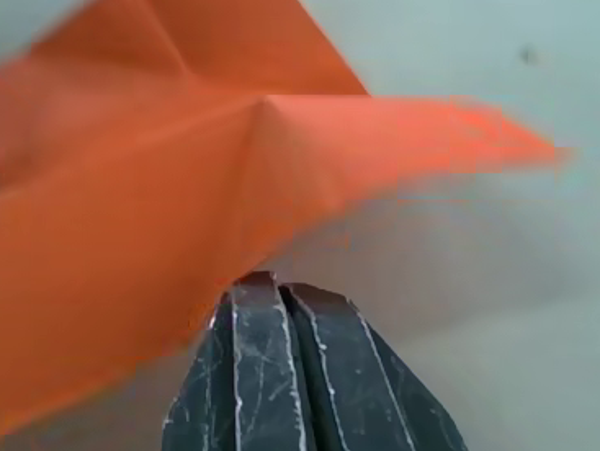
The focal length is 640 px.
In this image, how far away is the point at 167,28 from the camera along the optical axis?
7.07 inches

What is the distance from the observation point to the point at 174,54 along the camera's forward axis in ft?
0.577

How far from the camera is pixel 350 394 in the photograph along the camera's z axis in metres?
0.068

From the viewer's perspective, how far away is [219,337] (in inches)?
2.95

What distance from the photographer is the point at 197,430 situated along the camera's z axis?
0.209 ft

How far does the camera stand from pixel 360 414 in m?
0.066

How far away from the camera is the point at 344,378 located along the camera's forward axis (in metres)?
0.070
